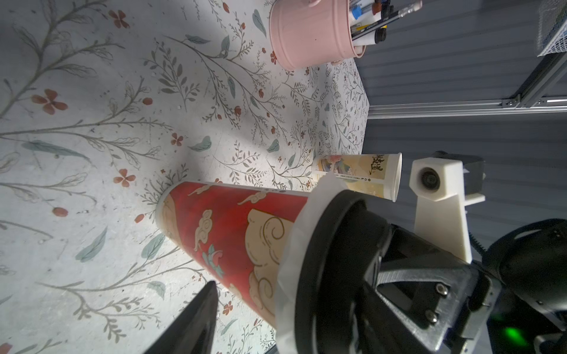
How much does the wrist need to advance for the fingertips to be even with the pink pen holder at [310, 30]? Use a full sentence.

The gripper's remaining advance to be level with the pink pen holder is 248 mm.

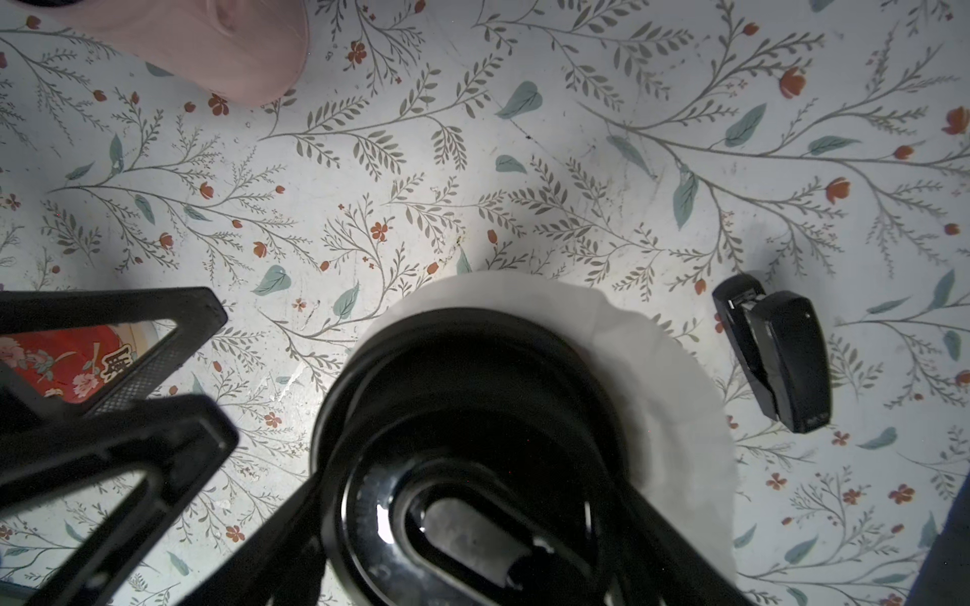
How much does the wrist need to advance for the fingertips to be even with the black stapler? Use a full sentence.

The gripper's remaining advance to be level with the black stapler is 116 mm.

